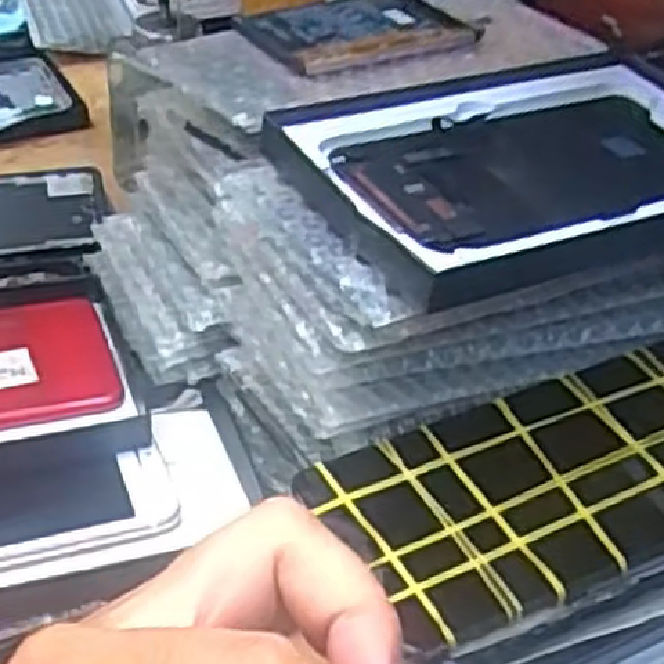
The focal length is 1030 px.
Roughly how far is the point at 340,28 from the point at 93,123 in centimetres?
28.2

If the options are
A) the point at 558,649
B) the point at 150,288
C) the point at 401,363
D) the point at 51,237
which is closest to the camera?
the point at 558,649

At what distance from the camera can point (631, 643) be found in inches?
12.48

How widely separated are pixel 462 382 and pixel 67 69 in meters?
0.47

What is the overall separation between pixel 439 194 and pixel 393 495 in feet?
0.32

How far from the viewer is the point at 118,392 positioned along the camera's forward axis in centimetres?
42.0

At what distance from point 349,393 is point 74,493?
121mm

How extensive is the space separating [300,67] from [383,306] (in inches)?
5.23

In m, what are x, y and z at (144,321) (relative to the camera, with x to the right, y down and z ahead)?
(-0.080, -0.004, 0.438)

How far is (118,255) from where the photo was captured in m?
0.46

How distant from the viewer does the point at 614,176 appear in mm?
376

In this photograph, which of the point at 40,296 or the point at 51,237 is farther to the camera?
the point at 51,237

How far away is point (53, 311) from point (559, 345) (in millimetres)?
217

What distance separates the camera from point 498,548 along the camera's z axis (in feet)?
1.03

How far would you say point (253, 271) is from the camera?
0.37m

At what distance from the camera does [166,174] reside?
0.45 m

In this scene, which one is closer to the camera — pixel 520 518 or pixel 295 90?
pixel 520 518

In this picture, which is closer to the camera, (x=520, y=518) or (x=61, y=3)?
(x=520, y=518)

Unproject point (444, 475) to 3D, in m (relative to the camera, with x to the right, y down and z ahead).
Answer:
(0.036, 0.047, 0.337)

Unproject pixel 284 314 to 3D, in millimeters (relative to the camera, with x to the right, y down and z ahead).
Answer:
(-16, -6, 354)

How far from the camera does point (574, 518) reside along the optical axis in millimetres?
325

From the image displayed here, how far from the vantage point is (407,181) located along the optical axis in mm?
341

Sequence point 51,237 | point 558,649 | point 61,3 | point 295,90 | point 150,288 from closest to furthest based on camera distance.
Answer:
point 558,649 → point 295,90 → point 150,288 → point 51,237 → point 61,3
